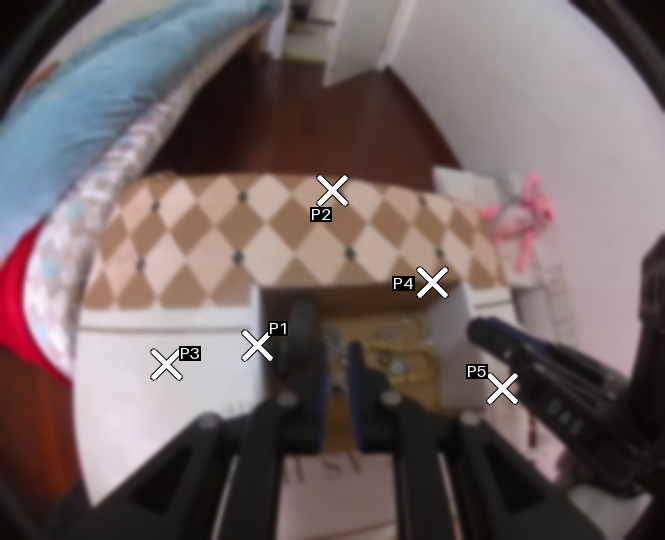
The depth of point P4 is 205 mm.
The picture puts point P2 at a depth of 315 mm.
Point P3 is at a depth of 198 mm.
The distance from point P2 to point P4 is 182 mm.
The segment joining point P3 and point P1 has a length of 124 mm.
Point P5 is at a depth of 252 mm.
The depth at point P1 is 158 mm.
